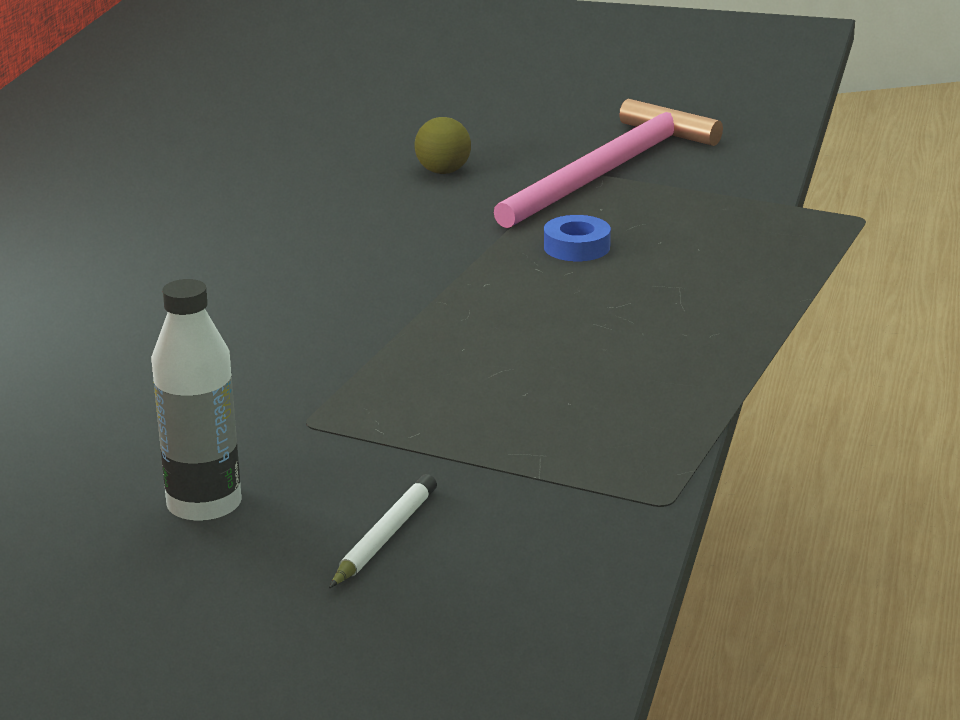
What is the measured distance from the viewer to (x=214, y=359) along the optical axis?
137.6 cm

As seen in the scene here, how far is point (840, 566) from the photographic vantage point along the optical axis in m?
2.677

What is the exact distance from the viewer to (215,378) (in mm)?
1380

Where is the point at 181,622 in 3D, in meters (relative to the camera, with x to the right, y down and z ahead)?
(-0.198, 0.174, 1.315)

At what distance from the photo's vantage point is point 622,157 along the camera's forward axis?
1982 mm

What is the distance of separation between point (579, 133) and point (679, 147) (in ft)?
0.360

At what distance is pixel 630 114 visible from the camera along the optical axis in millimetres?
2078

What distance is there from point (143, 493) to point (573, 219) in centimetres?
55.3

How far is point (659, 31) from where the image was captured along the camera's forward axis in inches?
93.26

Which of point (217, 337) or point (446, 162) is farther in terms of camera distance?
point (446, 162)

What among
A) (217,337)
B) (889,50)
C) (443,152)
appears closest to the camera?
(217,337)

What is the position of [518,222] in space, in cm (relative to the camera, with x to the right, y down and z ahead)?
(3.6, -13.0, 186.8)

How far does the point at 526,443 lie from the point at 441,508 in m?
0.109

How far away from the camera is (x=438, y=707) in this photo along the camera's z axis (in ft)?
4.041

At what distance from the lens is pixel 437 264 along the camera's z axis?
180.1cm

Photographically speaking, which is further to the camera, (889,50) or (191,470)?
(889,50)

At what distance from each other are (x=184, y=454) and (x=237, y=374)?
0.227 meters

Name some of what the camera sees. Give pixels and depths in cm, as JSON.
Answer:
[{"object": "bottle", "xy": [195, 408], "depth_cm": 138.2}, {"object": "marker", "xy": [384, 529], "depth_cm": 138.9}]
